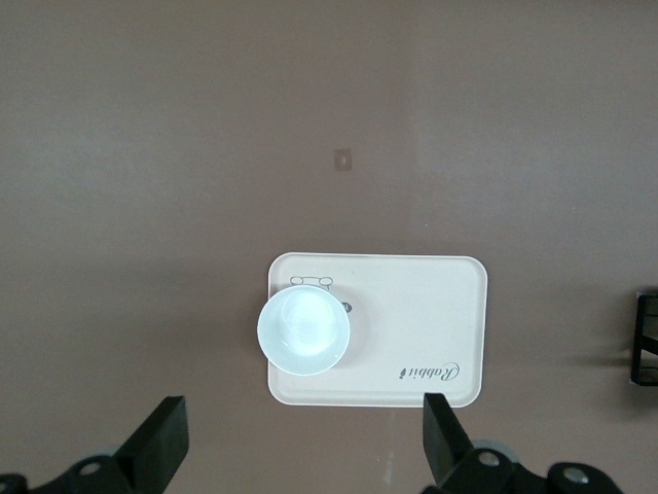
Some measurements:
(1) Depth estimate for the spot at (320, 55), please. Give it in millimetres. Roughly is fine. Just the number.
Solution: 535
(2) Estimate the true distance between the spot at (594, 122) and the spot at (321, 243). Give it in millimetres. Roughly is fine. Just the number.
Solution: 412
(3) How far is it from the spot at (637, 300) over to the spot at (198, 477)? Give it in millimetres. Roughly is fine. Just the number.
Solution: 691
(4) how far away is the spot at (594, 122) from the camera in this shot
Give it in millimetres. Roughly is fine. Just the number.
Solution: 543
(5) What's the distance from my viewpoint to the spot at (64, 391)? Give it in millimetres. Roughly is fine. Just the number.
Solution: 577
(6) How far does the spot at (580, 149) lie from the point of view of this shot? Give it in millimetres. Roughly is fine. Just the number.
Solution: 547
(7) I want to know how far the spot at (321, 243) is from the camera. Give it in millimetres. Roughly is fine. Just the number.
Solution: 558
